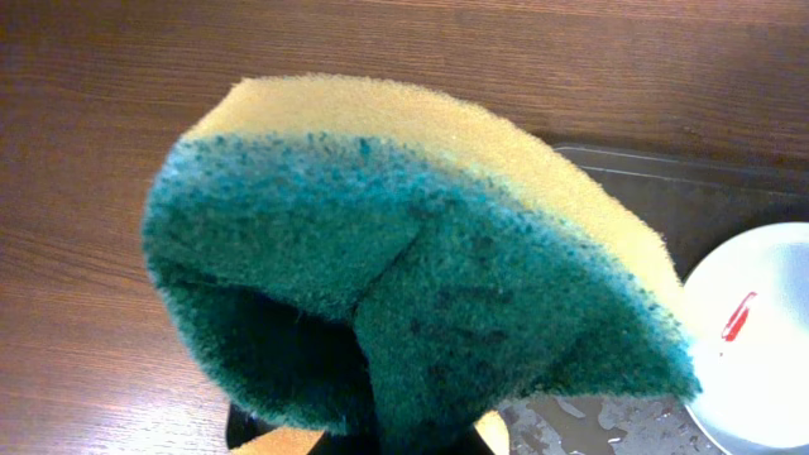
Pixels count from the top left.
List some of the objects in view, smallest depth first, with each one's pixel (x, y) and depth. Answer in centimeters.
white plate: [752, 288], 32.0 cm
black tray: [697, 206], 33.0 cm

